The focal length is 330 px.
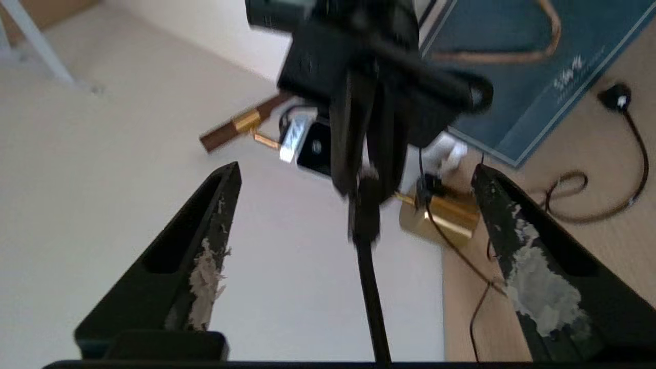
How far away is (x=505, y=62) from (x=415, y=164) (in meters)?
0.391

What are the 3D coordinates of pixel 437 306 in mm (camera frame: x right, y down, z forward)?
(199, 216, 608)

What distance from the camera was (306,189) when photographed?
2.186ft

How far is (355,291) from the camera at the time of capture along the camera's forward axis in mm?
569

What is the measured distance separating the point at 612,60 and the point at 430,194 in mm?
314

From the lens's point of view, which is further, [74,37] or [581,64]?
[74,37]

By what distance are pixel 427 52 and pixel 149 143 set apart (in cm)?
49.7

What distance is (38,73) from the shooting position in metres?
0.600

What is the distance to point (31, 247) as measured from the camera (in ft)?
1.471

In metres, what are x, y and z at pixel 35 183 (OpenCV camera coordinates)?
(-0.442, -0.008, 0.497)

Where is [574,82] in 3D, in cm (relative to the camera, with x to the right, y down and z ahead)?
(34.7, -15.0, 46.5)

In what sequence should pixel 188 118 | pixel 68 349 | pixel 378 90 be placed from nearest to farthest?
1. pixel 378 90
2. pixel 68 349
3. pixel 188 118

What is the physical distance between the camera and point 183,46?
77.9cm

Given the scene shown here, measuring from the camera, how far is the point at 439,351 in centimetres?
55.8

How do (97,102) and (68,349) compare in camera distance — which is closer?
(68,349)

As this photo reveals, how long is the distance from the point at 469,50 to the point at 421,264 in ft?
1.283

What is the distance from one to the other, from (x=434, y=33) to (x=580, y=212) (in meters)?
0.304

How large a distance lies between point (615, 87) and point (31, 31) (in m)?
0.855

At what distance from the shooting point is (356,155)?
0.500 feet

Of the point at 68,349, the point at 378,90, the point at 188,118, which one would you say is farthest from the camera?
the point at 188,118

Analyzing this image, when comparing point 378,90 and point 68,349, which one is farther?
point 68,349

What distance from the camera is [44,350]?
1.284 ft

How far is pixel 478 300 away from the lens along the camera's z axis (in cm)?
52.9
